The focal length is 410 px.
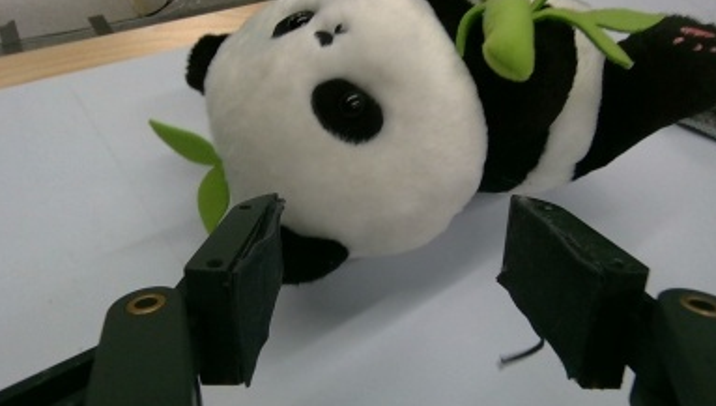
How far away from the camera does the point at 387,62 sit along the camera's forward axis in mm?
145

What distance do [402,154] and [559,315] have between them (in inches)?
3.39

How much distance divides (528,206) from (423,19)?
0.298 ft

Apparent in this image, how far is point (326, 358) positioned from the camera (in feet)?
0.612

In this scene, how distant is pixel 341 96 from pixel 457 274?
0.396 ft

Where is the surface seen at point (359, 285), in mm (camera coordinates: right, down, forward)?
(1, 42, 209)

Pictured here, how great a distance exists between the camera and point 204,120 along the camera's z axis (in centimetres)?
25.7

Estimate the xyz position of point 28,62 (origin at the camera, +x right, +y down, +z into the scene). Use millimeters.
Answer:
(-225, -96, 276)

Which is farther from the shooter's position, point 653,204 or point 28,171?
point 653,204

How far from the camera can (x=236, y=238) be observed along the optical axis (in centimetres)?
7.6

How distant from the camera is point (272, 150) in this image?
0.509 ft

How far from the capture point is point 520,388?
0.620 feet

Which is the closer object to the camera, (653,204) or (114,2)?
(653,204)

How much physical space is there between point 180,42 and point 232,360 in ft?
1.045

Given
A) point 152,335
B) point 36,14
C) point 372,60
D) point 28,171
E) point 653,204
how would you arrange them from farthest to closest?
1. point 36,14
2. point 653,204
3. point 28,171
4. point 372,60
5. point 152,335

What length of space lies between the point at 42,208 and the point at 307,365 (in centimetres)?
15.9

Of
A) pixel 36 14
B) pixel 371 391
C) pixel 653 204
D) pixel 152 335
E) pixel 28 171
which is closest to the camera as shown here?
pixel 152 335

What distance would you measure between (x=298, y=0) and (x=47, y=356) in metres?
0.180

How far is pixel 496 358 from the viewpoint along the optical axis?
0.196 meters

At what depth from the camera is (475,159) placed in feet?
0.516

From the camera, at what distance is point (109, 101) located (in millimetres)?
257

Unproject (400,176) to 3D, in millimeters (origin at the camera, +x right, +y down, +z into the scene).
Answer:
(16, -10, 153)

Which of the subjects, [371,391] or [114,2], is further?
[114,2]
